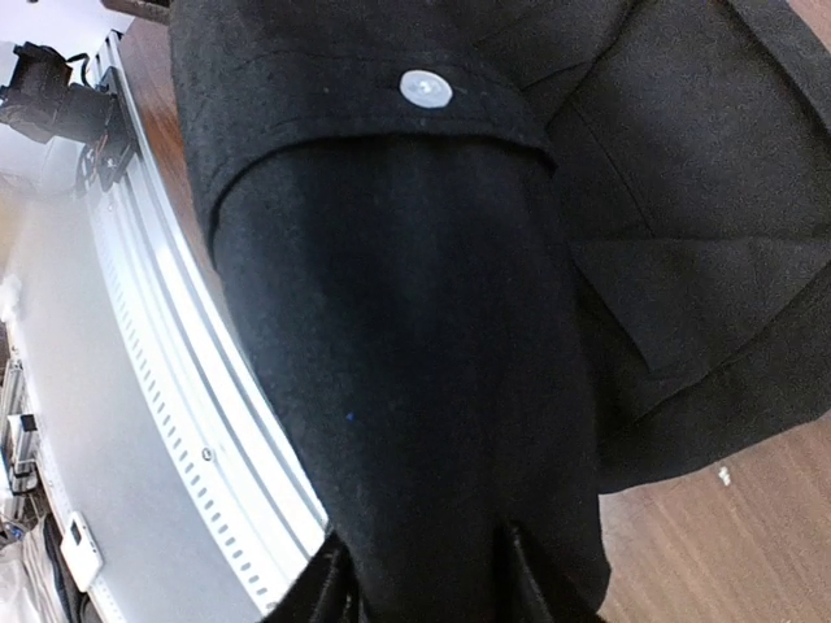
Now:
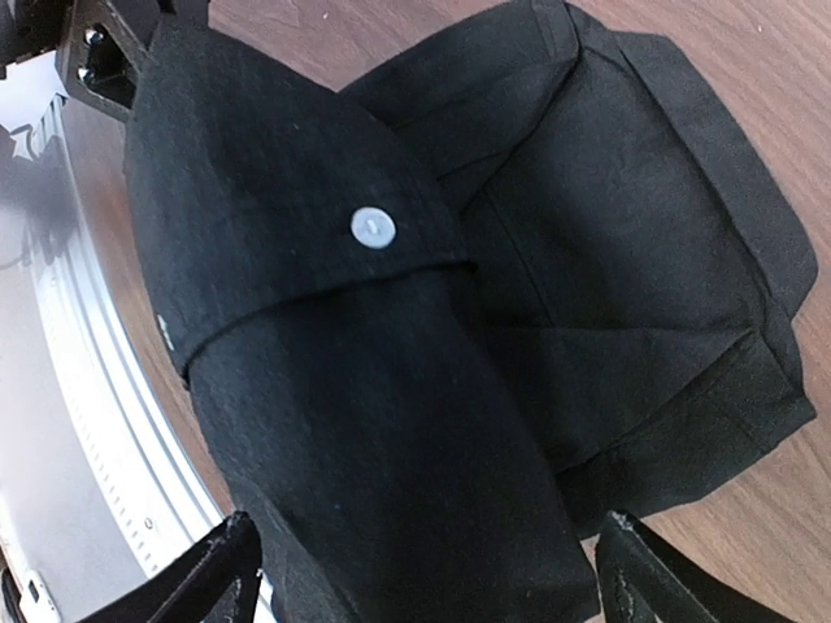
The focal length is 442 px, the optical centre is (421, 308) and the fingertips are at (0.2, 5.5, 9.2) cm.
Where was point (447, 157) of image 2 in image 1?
[528, 70]
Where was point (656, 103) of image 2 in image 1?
[735, 12]
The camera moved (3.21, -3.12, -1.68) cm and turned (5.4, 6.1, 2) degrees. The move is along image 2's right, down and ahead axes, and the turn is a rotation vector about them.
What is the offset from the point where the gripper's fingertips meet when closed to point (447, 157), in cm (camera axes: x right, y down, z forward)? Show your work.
Match in image 1: (528, 70)
Lens distortion: too large to triangulate
Depth by eye ~ 21.1 cm
Right of the camera ~ 1.3 cm
Down from the camera ~ -7.5 cm
From the fingertips = (right, down, depth) - fingertips = (1.3, -7.5, 21.1) - (0.2, 5.5, 9.2) = (1.1, -13.0, 11.9) cm
Between the fingers? no
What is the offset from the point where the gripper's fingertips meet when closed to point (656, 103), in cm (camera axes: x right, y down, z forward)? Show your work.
Match in image 1: (735, 12)
Lens distortion: too large to triangulate
Depth by eye ~ 17.9 cm
Right of the camera ~ 11.5 cm
Down from the camera ~ -10.1 cm
From the fingertips = (right, down, depth) - fingertips = (11.5, -10.1, 17.9) - (0.2, 5.5, 9.2) = (11.3, -15.6, 8.7) cm
Between the fingers? no
